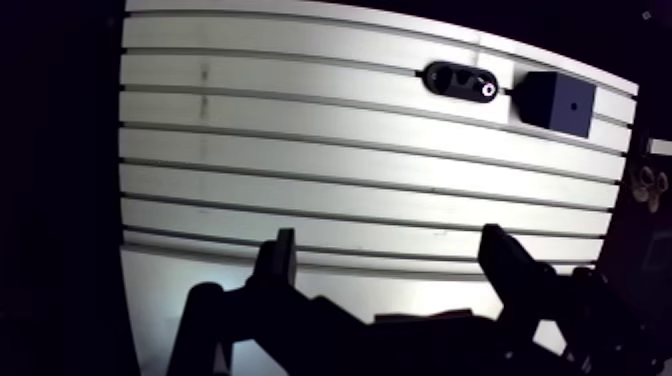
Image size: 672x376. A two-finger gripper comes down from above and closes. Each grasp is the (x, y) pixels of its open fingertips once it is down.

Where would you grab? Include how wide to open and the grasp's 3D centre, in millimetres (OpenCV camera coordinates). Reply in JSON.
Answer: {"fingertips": [[458, 106], [464, 56]], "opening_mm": 68, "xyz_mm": [182, -144, 461]}

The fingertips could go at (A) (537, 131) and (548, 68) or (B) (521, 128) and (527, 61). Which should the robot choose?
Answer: A

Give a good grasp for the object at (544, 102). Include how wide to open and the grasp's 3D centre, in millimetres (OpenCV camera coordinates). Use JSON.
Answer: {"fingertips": [[564, 138], [579, 77]], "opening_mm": 89, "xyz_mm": [345, -116, 437]}

